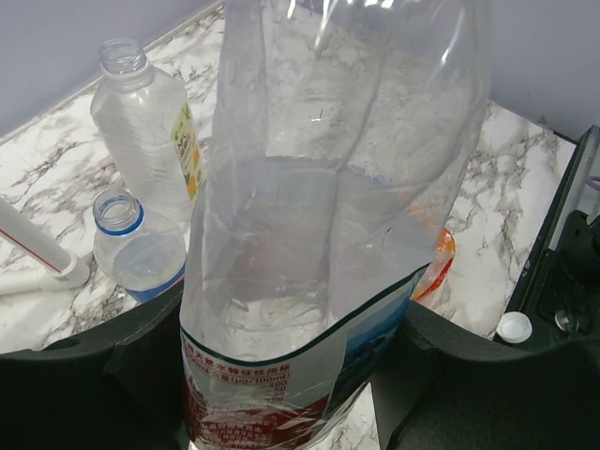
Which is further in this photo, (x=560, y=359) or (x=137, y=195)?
(x=137, y=195)

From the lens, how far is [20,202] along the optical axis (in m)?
0.49

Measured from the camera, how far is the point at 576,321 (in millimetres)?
470

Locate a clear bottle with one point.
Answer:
(329,187)

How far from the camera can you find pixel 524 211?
0.56 m

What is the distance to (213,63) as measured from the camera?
2.131 feet

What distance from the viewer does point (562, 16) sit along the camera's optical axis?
22.36 inches

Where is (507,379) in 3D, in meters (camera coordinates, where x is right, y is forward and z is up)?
(0.026, 0.047, -0.019)

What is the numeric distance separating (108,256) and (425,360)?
24.9 cm

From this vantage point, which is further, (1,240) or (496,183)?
(496,183)

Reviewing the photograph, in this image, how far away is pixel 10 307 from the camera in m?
0.42

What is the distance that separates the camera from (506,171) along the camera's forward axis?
59.3 centimetres

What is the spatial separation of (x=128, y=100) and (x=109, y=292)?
235 millimetres

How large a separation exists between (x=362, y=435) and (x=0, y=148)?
0.62 m

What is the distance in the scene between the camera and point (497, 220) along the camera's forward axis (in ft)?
1.79

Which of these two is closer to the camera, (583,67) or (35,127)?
(35,127)

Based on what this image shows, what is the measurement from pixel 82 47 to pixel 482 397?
710 millimetres

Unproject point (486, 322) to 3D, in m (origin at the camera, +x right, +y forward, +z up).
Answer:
(0.235, 0.468, -0.120)
